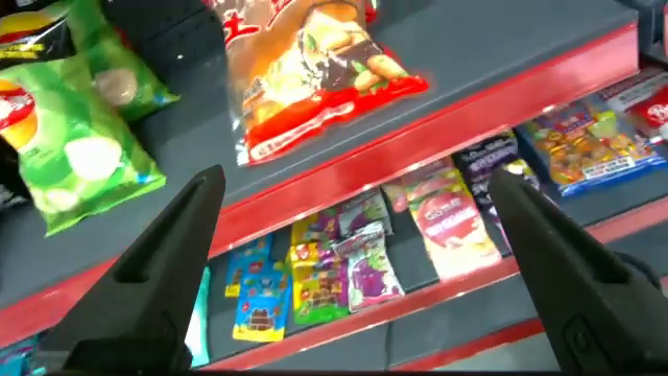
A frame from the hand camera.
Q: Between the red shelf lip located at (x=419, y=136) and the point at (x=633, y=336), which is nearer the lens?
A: The point at (x=633, y=336) is the nearer one.
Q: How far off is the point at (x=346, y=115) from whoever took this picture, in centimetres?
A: About 30.4 cm.
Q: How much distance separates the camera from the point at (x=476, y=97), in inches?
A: The point at (x=476, y=97) sits about 10.8 in away.
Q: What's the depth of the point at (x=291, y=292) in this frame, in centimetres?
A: Roughly 69.1 cm.
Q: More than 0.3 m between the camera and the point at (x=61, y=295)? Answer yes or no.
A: Yes
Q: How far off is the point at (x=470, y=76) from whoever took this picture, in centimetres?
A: It's roughly 28.4 cm from the lens.
